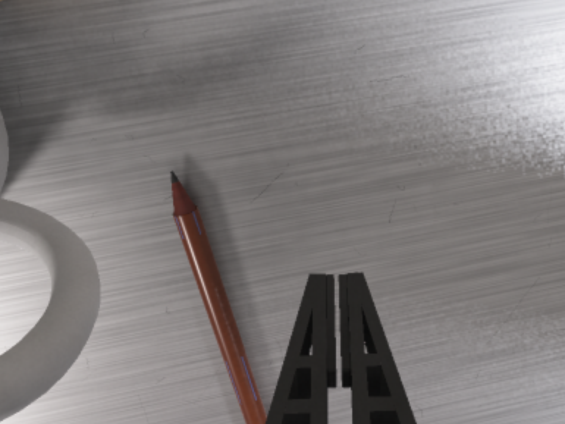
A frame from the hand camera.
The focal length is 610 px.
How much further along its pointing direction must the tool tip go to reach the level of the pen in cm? About 3.0 centimetres.
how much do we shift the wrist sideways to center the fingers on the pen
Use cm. 3.6 centimetres left.
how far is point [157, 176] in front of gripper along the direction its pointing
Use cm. About 4.8 centimetres.
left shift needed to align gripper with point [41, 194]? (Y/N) Y.
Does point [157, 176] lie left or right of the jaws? Left.
